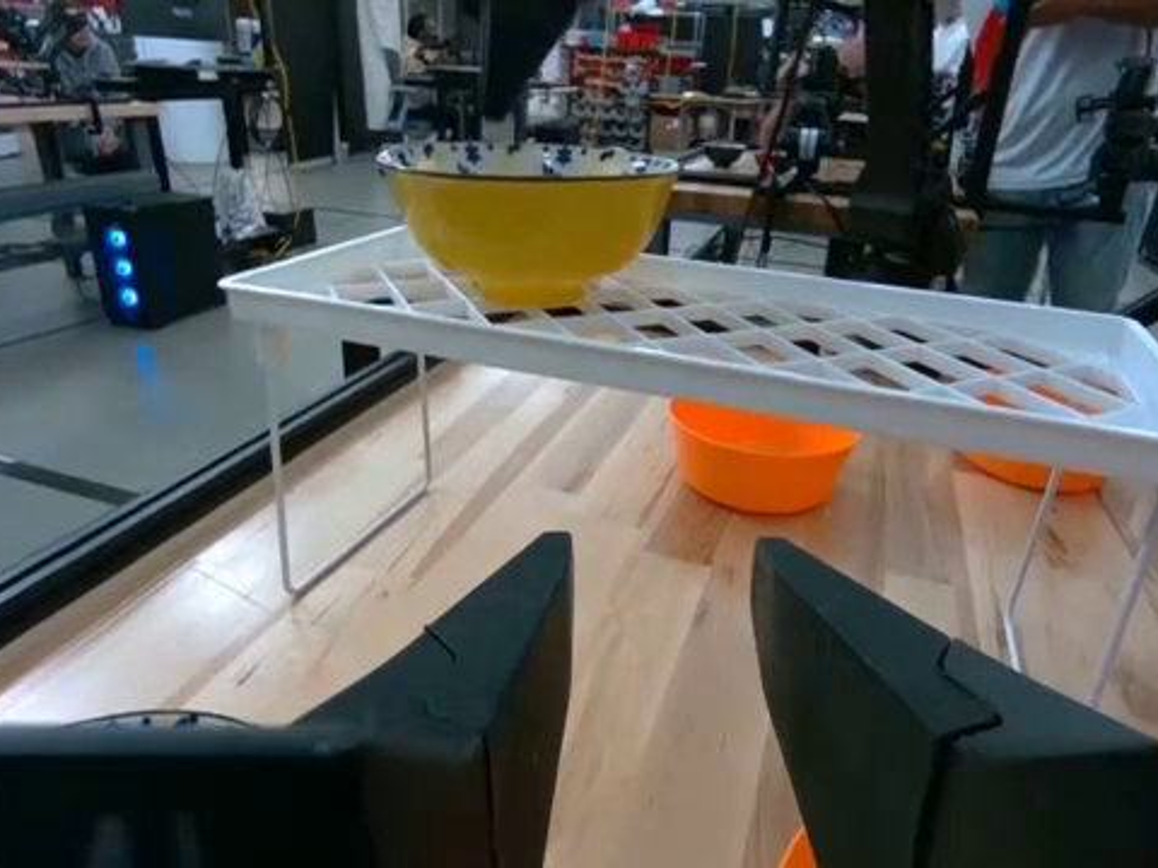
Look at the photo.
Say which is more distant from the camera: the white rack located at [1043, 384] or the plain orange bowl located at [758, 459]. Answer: plain orange bowl
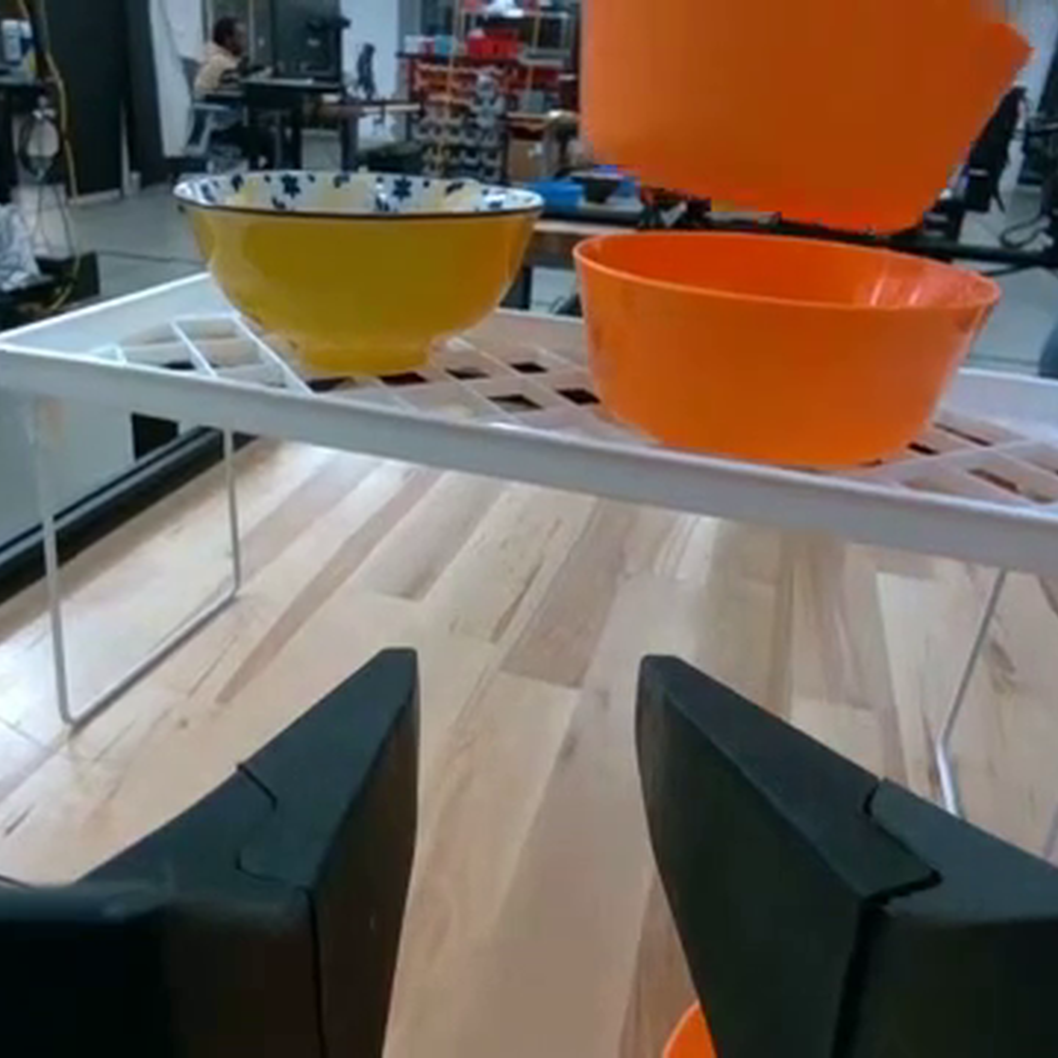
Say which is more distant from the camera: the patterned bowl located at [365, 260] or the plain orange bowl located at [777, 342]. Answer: patterned bowl
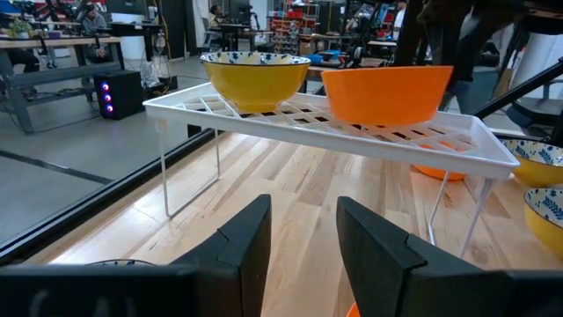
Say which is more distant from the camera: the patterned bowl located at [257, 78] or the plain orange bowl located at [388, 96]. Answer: patterned bowl
